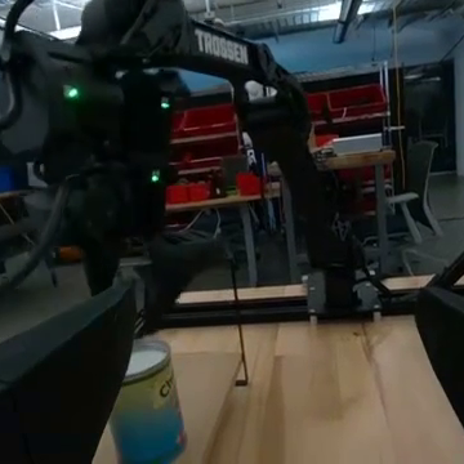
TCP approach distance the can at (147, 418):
18.9 cm
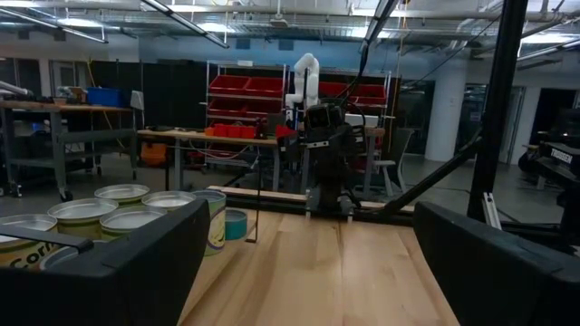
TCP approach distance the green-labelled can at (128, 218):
18.8 cm
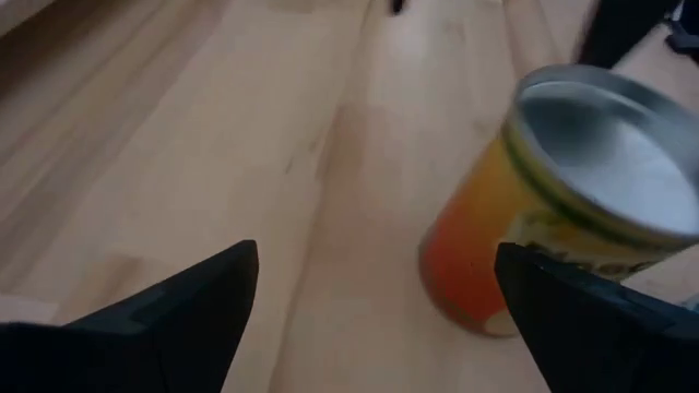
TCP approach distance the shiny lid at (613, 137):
1.6 cm
